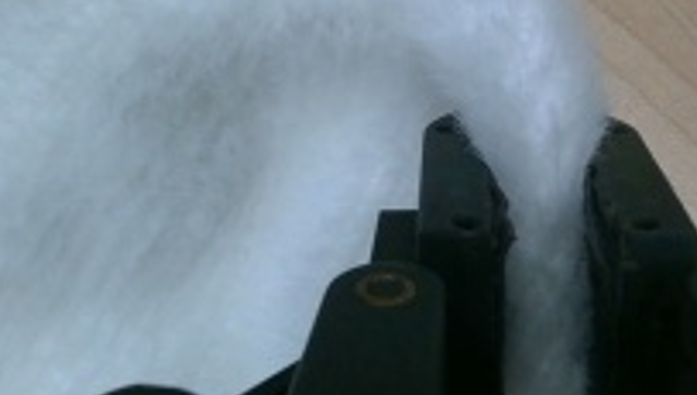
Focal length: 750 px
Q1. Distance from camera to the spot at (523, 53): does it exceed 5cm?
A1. yep

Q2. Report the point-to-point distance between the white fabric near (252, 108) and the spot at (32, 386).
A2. 5.8cm

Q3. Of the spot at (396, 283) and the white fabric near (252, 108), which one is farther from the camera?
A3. the white fabric near (252, 108)

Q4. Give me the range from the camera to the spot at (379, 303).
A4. 7.0cm

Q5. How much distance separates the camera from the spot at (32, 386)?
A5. 13.6cm

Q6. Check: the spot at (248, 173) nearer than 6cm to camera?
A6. nope

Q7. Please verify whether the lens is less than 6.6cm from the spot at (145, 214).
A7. nope

